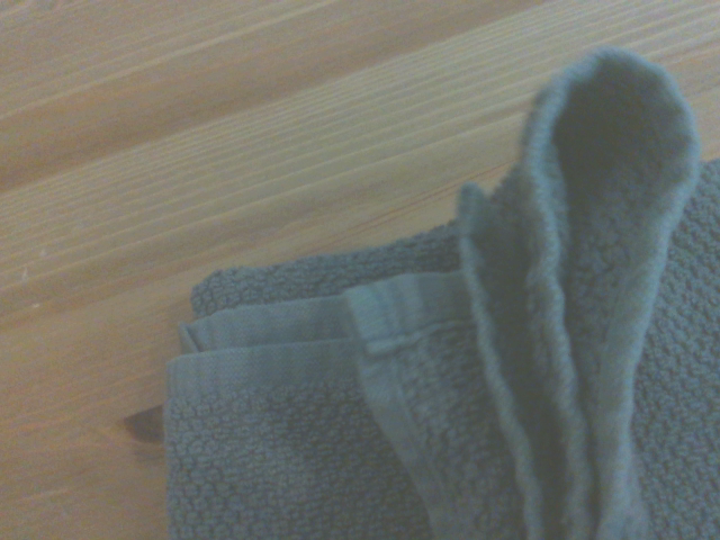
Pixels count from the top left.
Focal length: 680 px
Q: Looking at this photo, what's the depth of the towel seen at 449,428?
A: About 20.2 centimeters from the camera.
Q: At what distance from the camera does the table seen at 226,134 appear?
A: Close to 27.4 centimeters.
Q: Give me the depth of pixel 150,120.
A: Approximately 28.0 centimeters.
